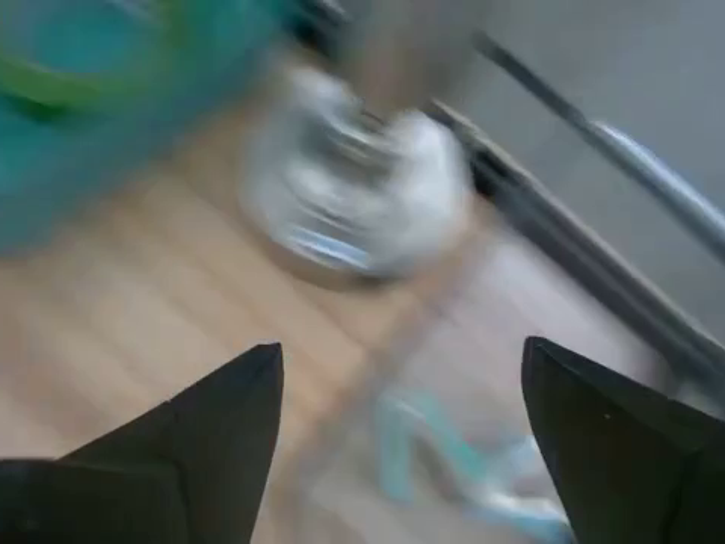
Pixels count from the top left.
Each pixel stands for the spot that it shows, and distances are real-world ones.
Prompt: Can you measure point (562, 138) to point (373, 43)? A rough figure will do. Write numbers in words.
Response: two hundred thirty-two millimetres

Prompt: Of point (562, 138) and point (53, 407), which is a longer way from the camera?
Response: point (562, 138)

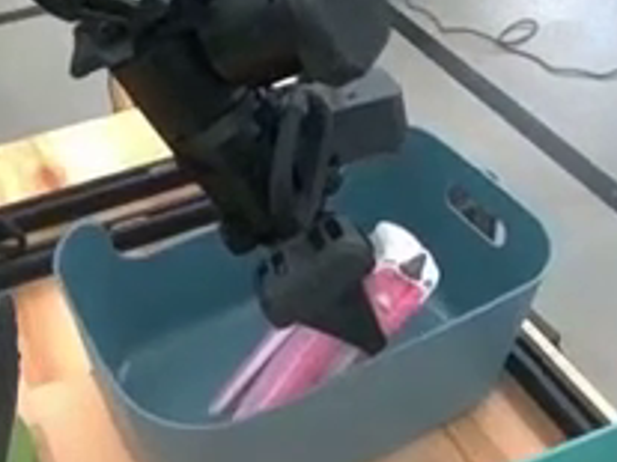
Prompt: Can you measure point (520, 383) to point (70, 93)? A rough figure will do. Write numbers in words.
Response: two thousand eighteen millimetres

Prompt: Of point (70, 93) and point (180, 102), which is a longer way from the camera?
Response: point (70, 93)

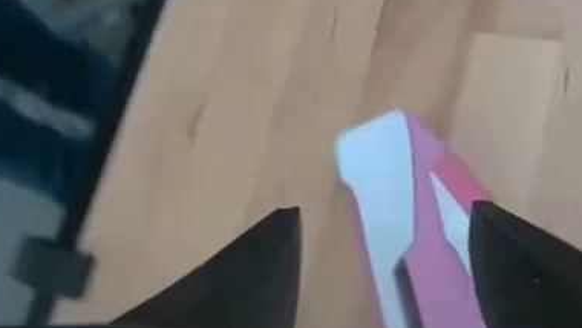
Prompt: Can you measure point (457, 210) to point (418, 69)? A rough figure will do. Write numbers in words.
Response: eighty-eight millimetres

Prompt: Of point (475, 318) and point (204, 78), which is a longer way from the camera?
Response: point (204, 78)

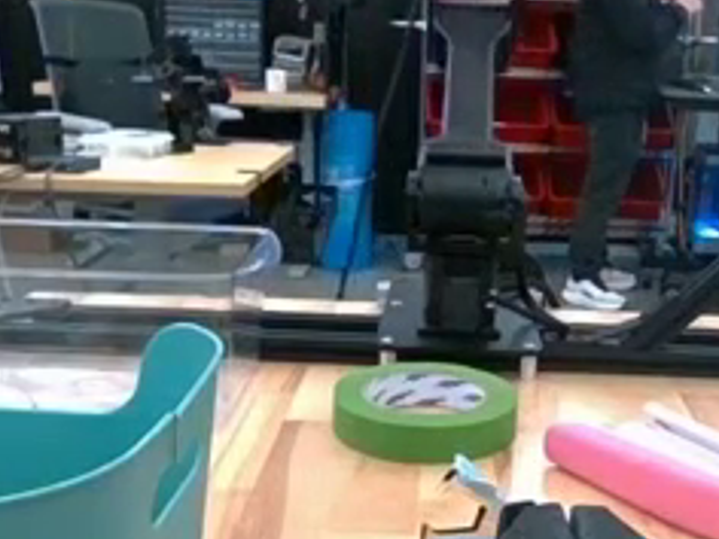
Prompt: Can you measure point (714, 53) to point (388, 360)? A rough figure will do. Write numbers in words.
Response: three thousand seven hundred thirty-three millimetres

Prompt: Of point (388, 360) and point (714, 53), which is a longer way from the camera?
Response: point (714, 53)

